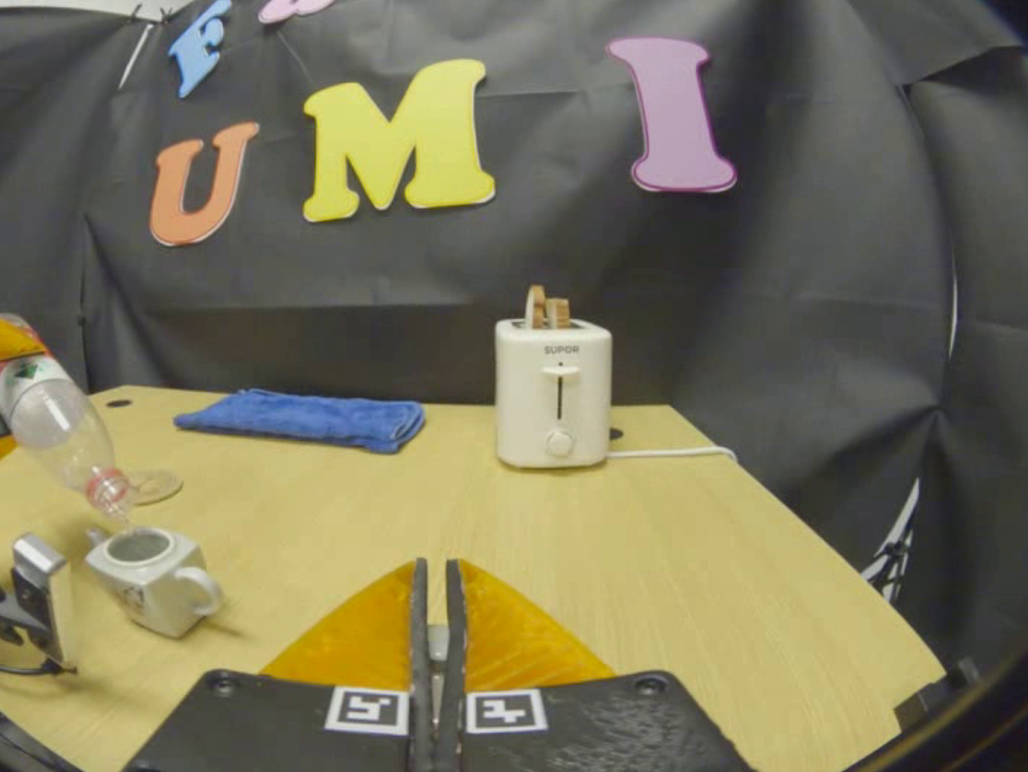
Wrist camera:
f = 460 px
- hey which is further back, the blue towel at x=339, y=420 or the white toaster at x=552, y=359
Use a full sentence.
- Comparing the blue towel at x=339, y=420 with the white toaster at x=552, y=359, the object at greater depth is the blue towel.
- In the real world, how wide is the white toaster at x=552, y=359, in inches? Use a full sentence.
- In reality, the white toaster at x=552, y=359 is 4.6 in wide.
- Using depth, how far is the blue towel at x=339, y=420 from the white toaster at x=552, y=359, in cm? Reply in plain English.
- Straight-line distance, the blue towel at x=339, y=420 to the white toaster at x=552, y=359: 30.5 cm.
